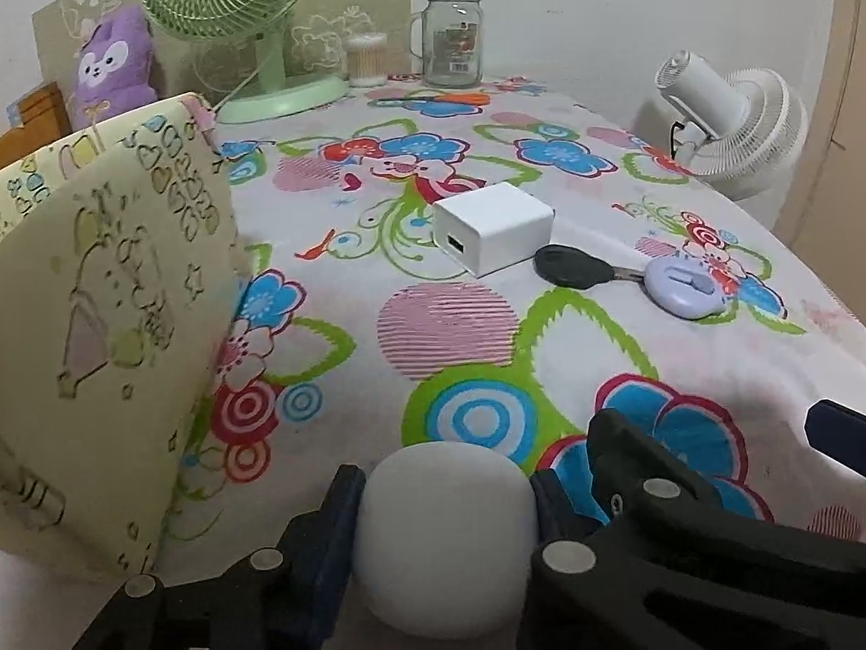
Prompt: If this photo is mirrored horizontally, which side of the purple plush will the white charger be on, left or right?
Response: Left.

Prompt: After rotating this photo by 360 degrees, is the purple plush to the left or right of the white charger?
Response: Left.

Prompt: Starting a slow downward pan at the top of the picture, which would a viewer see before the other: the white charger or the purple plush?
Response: The purple plush.

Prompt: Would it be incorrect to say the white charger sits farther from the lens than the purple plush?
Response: Yes.

